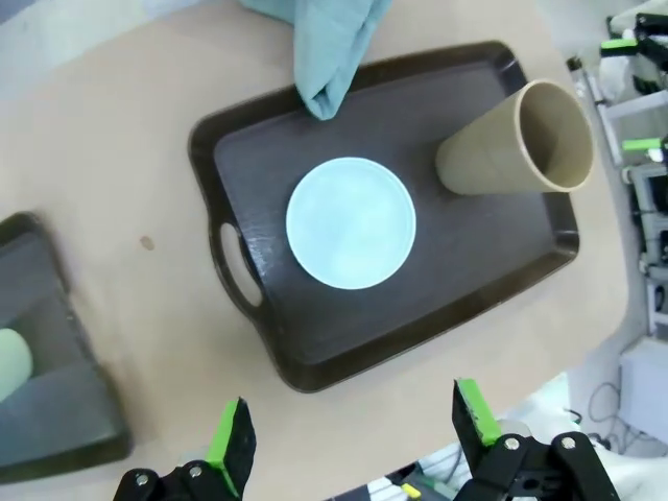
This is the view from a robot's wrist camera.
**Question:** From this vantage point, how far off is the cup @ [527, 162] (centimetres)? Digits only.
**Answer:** 24.6

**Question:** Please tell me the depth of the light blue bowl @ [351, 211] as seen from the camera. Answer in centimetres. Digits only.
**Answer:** 34.4

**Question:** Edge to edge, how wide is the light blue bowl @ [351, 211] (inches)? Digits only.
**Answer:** 4.9

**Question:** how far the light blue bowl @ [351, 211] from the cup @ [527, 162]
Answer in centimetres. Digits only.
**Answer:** 16.1

